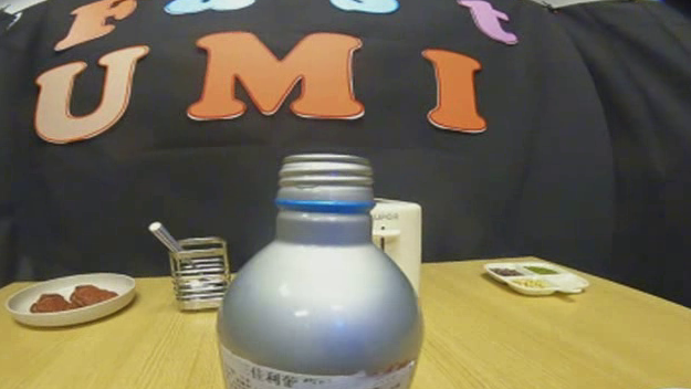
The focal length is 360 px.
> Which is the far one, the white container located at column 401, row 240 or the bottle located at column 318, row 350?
white container
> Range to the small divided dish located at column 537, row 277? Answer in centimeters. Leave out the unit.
53.5
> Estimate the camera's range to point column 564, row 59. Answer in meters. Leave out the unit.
0.868
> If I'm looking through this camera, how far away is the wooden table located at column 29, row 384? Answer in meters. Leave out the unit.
0.195
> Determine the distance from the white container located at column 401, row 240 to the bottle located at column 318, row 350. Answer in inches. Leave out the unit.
14.2
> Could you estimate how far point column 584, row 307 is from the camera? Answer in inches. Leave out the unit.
17.4
